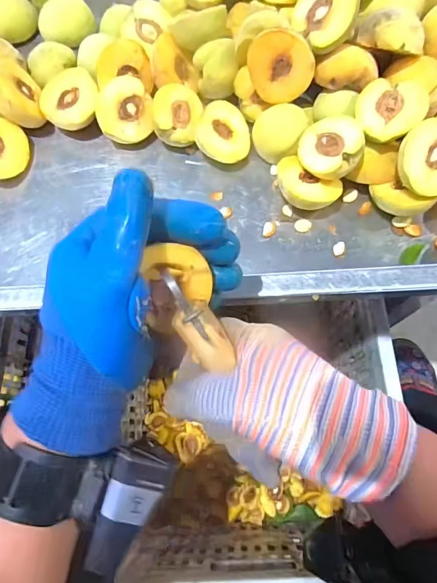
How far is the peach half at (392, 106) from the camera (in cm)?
35.8
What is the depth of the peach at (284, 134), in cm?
40.7
